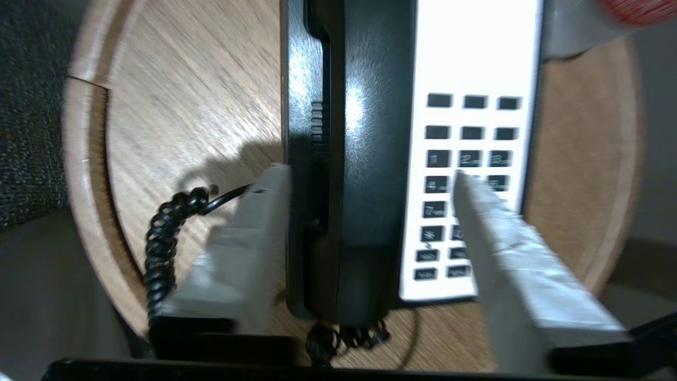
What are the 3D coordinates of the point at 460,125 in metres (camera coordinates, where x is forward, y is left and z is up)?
(0.202, -0.071, 0.040)

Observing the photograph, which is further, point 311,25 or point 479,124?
point 479,124

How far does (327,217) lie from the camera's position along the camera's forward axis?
17.5 centimetres

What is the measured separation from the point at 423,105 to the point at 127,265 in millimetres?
198

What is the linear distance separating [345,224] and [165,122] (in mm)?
131

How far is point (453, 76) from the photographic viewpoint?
0.196m

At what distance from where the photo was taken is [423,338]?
0.271m

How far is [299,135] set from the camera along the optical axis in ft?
0.580

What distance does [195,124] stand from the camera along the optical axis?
21.4 centimetres

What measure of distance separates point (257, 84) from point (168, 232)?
105mm

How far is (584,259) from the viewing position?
0.965 feet

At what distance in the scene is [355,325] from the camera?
0.187 metres

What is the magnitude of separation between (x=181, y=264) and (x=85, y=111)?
0.104m

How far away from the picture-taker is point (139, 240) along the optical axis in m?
0.210

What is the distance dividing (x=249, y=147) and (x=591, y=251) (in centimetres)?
29.3

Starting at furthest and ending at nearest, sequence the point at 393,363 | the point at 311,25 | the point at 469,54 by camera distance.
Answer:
the point at 393,363
the point at 469,54
the point at 311,25

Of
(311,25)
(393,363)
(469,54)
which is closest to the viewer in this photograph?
(311,25)

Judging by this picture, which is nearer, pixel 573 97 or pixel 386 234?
pixel 386 234

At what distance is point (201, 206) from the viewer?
20.7cm

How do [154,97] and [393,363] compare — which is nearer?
[154,97]

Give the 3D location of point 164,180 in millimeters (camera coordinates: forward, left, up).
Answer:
(213, 108, 9)

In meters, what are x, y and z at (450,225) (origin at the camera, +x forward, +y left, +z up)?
(0.214, -0.068, -0.019)

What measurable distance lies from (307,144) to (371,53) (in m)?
0.054
